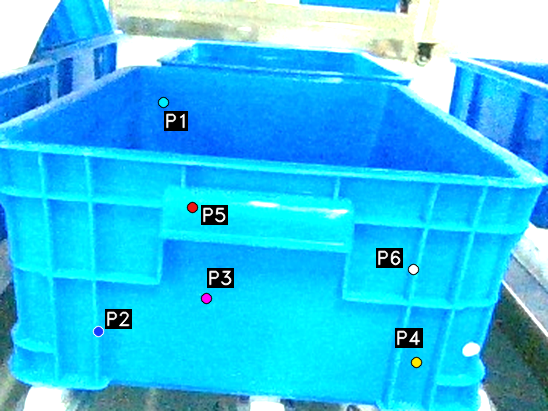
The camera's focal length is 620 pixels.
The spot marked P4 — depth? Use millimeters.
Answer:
382
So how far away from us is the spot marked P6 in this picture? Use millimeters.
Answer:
357
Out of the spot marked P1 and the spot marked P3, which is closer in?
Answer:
spot marked P3
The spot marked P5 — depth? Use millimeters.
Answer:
328
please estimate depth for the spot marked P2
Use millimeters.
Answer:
373
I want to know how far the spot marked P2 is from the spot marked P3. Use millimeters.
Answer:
72
